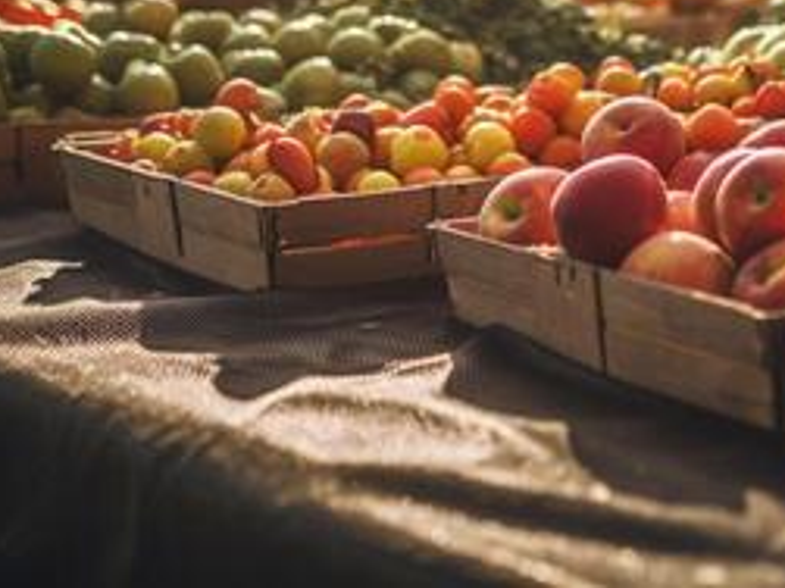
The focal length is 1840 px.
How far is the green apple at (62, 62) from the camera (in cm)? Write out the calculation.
Edges: (62, 32), (62, 102)
True span ≈ 17.6 cm
Span in the image = 102 - 32 = 70 px
Distance = focal length * true span / span in the image = 1840 * 17.6 / 70 = 462.6 cm
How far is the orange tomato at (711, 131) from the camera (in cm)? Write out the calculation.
Edges: (685, 133), (744, 133)
True span ≈ 10.6 cm
Span in the image = 744 - 685 = 59 px
Distance = focal length * true span / span in the image = 1840 * 10.6 / 59 = 330.6 cm
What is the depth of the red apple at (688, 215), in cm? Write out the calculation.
Edges: (685, 190), (685, 231)
True span ≈ 6.1 cm
Span in the image = 231 - 190 = 41 px
Distance = focal length * true span / span in the image = 1840 * 6.1 / 41 = 273.8 cm
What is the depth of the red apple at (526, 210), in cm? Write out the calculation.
Edges: (479, 231), (566, 171)
True span ≈ 16.8 cm
Span in the image = sqrt((566 - 479)^2 + (231 - 171)^2) = 106 px
Distance = focal length * true span / span in the image = 1840 * 16.8 / 106 = 291.6 cm
